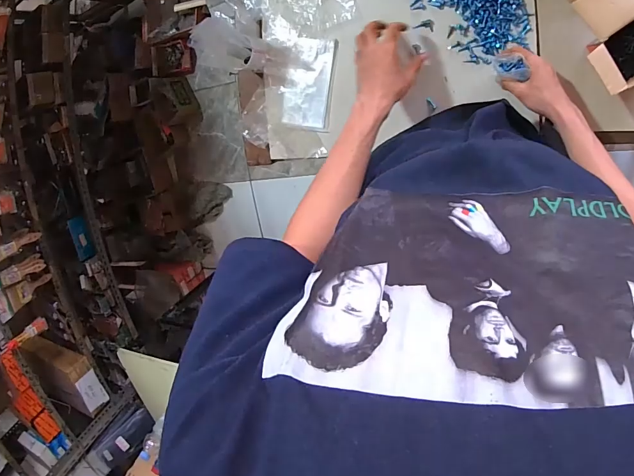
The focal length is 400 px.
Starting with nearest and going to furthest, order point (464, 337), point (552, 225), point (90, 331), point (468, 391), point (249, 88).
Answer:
point (468, 391)
point (464, 337)
point (552, 225)
point (249, 88)
point (90, 331)

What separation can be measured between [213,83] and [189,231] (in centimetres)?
69.0

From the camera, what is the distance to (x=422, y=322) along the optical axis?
20.6 cm

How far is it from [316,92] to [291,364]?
536mm

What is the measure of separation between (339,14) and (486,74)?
0.859 feet

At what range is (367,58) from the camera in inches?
19.64

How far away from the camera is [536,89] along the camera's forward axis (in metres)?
0.438

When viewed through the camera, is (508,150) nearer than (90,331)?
Yes

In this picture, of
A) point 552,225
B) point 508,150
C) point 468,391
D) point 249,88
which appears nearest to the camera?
point 468,391

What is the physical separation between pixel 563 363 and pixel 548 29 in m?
0.552

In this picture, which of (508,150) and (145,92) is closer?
(508,150)

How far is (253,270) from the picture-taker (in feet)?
1.108

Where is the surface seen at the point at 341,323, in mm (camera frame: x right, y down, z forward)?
(12, 48, 218)

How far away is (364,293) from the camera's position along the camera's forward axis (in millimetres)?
234

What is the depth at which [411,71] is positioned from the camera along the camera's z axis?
20.21 inches

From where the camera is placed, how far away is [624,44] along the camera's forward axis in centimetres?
39.3

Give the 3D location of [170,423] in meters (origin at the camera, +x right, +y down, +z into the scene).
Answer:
(-0.093, 0.108, 0.202)

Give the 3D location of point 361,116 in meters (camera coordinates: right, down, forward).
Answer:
(0.054, -0.153, 0.481)

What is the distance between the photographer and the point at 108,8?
4.343 feet

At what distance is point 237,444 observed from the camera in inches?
7.19

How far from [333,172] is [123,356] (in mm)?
1180

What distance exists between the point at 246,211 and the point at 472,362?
1561mm
